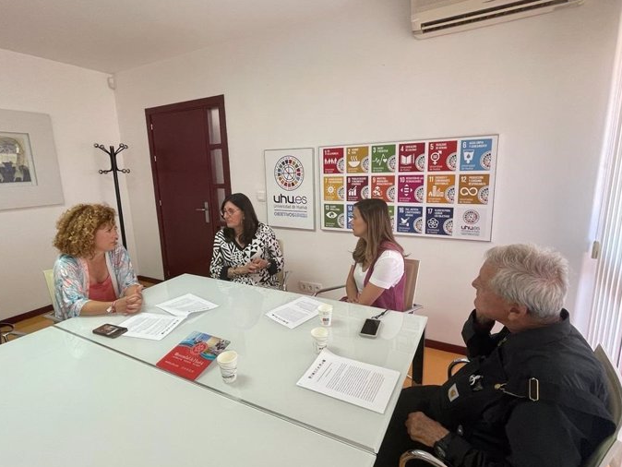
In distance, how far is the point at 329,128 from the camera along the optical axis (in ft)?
8.90

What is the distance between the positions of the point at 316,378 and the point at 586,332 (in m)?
2.04

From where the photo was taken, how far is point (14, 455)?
2.81ft

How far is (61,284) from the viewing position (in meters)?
1.67

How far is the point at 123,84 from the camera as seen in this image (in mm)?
3818

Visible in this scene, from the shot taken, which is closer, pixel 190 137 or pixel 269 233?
pixel 269 233

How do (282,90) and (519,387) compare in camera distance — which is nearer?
(519,387)

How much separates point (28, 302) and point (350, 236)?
3483mm

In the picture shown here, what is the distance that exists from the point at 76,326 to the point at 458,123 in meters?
2.64

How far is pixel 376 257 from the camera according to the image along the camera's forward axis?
5.93 ft

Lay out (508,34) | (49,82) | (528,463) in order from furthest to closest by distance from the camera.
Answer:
(49,82) → (508,34) → (528,463)

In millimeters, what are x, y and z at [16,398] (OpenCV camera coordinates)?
(-991, 553, 1064)

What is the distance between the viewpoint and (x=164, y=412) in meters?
0.99

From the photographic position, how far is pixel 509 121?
2126 millimetres

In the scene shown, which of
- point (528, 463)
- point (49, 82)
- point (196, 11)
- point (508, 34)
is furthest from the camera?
point (49, 82)

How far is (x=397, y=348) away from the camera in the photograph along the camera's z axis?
1299 millimetres

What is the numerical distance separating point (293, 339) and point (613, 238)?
5.89ft

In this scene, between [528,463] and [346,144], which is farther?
[346,144]

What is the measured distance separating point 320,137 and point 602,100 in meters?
1.89

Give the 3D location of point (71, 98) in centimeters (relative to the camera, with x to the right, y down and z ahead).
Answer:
(-269, -152, 353)

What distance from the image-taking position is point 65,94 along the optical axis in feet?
11.4

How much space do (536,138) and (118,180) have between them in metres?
4.38

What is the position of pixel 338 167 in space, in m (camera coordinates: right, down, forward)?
(0.24, -0.57, 2.72)
